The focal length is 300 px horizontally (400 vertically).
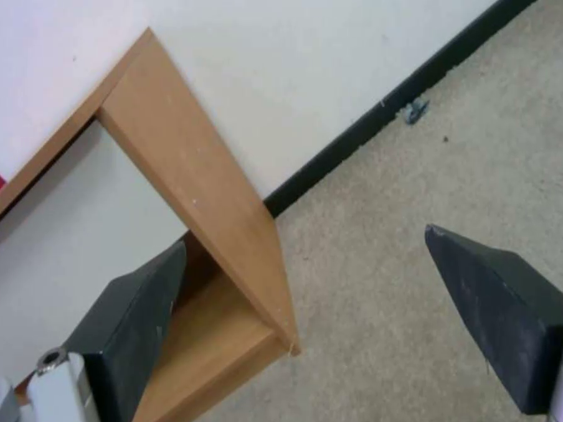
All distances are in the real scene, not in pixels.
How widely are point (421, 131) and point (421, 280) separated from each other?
29.5 centimetres

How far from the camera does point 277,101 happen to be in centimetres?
68.7

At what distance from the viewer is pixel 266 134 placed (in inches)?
28.15

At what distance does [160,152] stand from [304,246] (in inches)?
14.89

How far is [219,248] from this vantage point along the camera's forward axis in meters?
0.450

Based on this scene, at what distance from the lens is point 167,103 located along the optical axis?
0.505 m

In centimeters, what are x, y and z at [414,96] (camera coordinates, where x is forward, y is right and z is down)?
(73.6, 32.6, -21.2)

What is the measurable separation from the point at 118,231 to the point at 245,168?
1.257 feet

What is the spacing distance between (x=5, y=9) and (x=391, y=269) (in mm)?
768

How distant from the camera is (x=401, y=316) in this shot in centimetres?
48.9

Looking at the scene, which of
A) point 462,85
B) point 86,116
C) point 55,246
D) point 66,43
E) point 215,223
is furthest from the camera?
point 462,85

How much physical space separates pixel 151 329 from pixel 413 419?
16.64 inches

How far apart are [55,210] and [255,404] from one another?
40.0 centimetres

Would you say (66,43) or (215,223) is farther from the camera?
(66,43)

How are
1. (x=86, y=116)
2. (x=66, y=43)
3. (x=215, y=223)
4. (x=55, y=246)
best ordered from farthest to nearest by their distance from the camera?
(x=66, y=43)
(x=215, y=223)
(x=55, y=246)
(x=86, y=116)

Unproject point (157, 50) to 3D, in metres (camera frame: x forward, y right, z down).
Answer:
(0.566, -0.233, -0.228)

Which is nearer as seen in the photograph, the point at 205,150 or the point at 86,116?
the point at 86,116

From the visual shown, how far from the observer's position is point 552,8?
0.655 m

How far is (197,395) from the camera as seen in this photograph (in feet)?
1.885

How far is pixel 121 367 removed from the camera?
8.1 centimetres

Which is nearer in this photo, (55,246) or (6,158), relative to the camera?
(55,246)

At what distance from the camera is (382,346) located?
48.3 cm

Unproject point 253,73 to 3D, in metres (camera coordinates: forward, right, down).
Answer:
(0.652, -0.060, -0.224)
